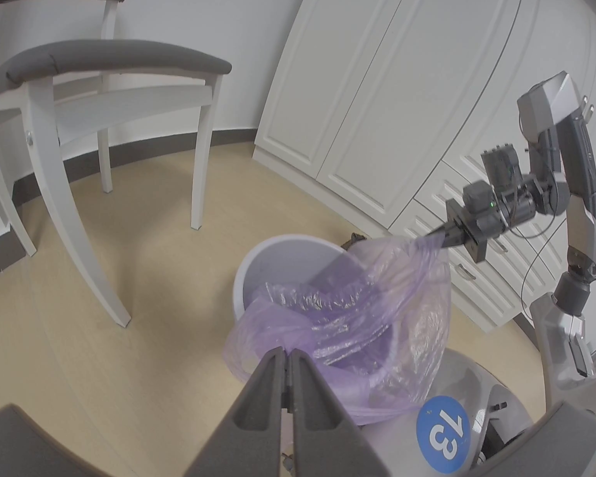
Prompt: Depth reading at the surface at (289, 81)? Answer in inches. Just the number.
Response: 30.3

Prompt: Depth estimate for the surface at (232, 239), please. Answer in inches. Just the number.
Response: 22.8

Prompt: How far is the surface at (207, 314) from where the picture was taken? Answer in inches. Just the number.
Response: 15.4

